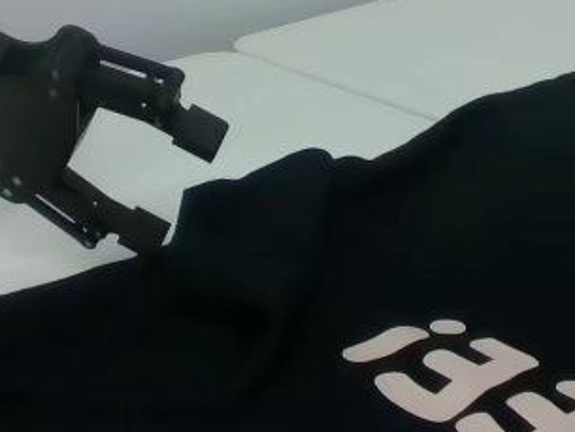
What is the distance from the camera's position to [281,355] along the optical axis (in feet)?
1.421

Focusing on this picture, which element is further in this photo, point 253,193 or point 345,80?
point 345,80

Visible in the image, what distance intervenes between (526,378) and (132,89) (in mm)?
201

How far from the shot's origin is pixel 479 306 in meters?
0.455

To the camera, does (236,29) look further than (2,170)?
Yes

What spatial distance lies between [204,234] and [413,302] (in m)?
0.116

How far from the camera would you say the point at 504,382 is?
40.2 centimetres

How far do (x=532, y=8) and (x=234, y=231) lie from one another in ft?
1.497

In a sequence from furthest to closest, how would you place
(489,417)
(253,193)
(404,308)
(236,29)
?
(236,29) > (253,193) > (404,308) > (489,417)

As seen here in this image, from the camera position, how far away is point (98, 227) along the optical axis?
507mm

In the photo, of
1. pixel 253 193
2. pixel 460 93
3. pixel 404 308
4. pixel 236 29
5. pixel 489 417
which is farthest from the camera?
pixel 236 29

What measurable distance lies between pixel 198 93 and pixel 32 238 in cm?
23.3

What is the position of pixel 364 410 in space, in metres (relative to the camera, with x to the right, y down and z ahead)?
(0.026, 0.066, 0.395)

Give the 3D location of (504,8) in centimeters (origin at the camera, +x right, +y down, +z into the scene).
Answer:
(17.4, -16.6, 90.5)

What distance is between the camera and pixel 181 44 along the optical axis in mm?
914

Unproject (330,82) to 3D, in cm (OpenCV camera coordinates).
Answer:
(2.9, -9.1, 77.0)

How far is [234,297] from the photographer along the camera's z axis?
0.476 metres

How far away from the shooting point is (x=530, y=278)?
473mm

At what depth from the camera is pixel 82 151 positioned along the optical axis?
0.692m

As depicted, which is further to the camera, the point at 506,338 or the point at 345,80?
the point at 345,80

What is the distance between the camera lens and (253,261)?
502 mm

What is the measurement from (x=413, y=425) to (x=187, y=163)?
30.2cm

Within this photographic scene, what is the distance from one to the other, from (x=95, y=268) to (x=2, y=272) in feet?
0.183
